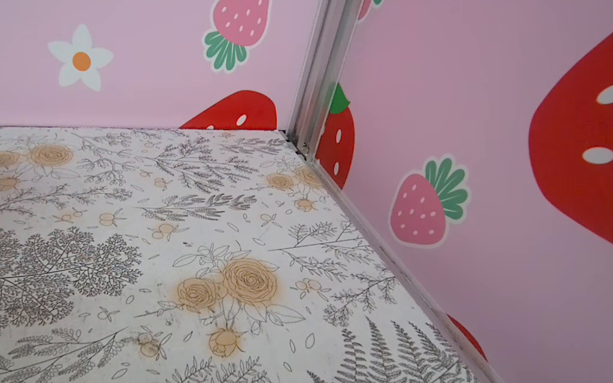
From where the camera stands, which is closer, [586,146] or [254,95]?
[586,146]

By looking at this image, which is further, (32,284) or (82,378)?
(32,284)

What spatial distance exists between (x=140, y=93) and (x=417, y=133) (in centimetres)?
29.6

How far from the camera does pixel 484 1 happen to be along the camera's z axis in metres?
0.379

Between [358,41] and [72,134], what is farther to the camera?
[358,41]

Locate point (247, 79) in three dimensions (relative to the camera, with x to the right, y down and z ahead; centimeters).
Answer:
(-7.5, -12.6, 49.7)

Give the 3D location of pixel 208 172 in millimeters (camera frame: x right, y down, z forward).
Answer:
(-97, -18, 388)

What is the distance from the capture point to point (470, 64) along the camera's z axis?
15.30 inches

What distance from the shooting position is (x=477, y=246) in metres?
0.376

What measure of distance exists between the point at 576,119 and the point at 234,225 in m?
0.240

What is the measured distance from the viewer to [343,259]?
0.339 meters

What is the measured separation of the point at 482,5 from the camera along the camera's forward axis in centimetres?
38.1

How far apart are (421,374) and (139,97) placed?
375 millimetres

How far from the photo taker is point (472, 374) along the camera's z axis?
280 mm

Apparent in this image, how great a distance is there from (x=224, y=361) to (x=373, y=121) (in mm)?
326

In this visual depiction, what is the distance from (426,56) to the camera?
42.9cm

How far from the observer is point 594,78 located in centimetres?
31.3

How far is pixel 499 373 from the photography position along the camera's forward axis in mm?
350

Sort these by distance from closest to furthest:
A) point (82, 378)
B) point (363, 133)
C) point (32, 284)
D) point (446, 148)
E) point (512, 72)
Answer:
point (82, 378) < point (32, 284) < point (512, 72) < point (446, 148) < point (363, 133)

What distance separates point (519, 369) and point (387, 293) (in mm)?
112

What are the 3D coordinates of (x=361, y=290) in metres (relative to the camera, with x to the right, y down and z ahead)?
(0.037, 0.070, 0.314)

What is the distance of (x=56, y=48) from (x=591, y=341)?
0.495 meters

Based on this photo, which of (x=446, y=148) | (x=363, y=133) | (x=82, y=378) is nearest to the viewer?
(x=82, y=378)
